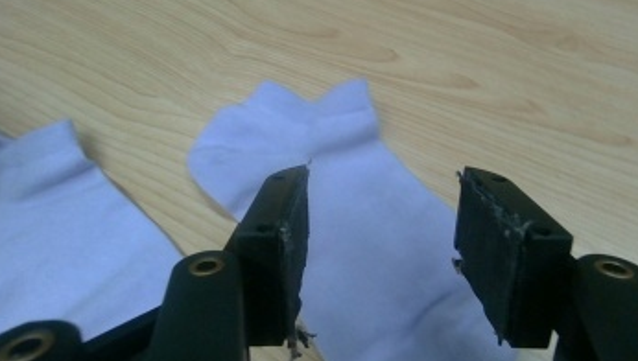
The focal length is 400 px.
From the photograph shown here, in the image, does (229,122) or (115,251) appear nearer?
(115,251)

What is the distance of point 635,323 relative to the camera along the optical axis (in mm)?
53

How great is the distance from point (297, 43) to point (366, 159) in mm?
96

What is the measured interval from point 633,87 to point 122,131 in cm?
28.7

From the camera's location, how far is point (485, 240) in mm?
84

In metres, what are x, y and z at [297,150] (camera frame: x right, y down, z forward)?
(-0.011, -0.016, 0.210)

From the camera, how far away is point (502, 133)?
0.206m

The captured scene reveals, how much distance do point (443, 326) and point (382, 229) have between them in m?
0.050

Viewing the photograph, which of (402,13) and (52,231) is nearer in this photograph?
(52,231)

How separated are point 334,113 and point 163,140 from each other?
0.311ft

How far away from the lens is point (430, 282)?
0.559ft

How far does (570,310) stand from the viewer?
0.217ft

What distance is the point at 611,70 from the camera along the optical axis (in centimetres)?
22.1

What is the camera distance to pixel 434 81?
22.7 cm

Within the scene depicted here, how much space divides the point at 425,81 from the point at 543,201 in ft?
0.302

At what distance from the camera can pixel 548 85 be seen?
0.220m

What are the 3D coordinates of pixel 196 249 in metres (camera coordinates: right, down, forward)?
(-0.056, 0.032, 0.189)

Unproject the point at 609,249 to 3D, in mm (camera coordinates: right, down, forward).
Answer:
(131, 31, 171)

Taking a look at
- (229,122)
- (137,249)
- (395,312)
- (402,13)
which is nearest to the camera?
(395,312)

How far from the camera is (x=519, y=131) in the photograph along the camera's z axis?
20.6cm

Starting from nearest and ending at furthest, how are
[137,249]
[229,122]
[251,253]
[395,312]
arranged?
[251,253] < [395,312] < [137,249] < [229,122]

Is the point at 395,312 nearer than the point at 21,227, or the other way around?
the point at 395,312

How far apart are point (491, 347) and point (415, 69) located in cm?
15.4
